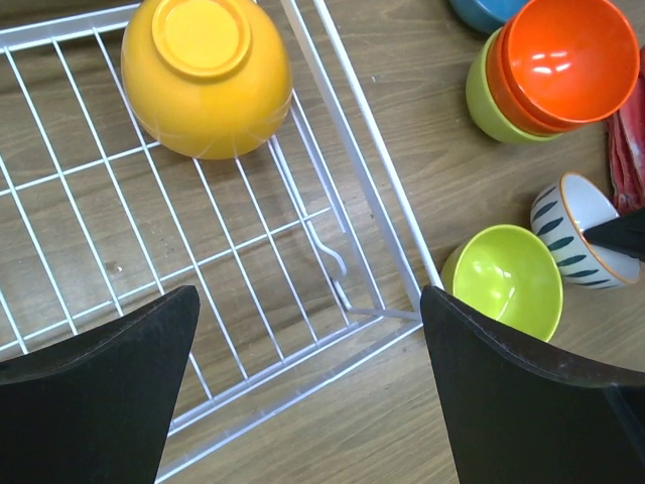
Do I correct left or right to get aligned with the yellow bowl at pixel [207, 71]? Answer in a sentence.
In this image, the yellow bowl at pixel [207, 71] sits on the gripper's left.
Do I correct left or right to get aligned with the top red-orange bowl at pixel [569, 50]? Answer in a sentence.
In this image, the top red-orange bowl at pixel [569, 50] sits on the gripper's right.
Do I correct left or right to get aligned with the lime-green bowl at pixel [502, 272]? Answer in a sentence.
In this image, the lime-green bowl at pixel [502, 272] sits on the gripper's right.
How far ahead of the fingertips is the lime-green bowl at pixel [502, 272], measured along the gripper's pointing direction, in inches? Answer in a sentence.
The axial distance from the jaws to the lime-green bowl at pixel [502, 272] is 5.6 in.
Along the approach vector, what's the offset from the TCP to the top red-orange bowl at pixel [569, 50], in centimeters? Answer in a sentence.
The forward offset of the top red-orange bowl at pixel [569, 50] from the gripper's fingertips along the gripper's axis is 26.8 cm.
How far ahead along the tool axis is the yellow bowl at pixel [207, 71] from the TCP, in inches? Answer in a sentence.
In the pointing direction, the distance still to close between the jaws and the yellow bowl at pixel [207, 71] is 5.1 in.
